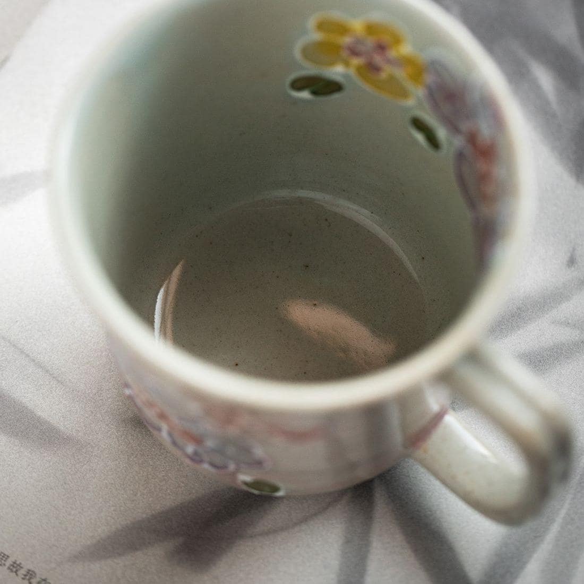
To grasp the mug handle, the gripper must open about 33 mm.
